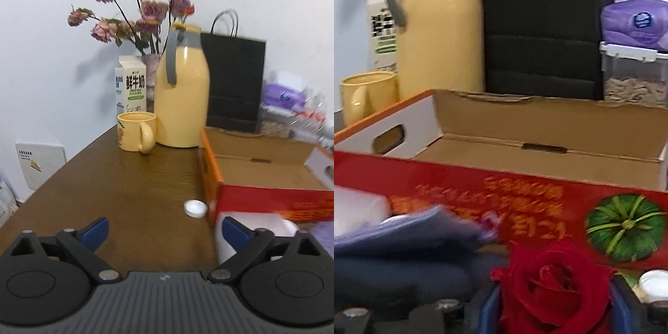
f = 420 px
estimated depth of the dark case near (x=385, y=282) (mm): 177
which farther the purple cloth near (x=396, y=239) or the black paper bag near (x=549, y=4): black paper bag
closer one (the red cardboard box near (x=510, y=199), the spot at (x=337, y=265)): spot at (x=337, y=265)
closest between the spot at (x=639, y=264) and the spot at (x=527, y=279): spot at (x=527, y=279)
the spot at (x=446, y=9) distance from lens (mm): 578
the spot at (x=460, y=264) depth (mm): 221
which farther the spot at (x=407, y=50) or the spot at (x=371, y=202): spot at (x=407, y=50)
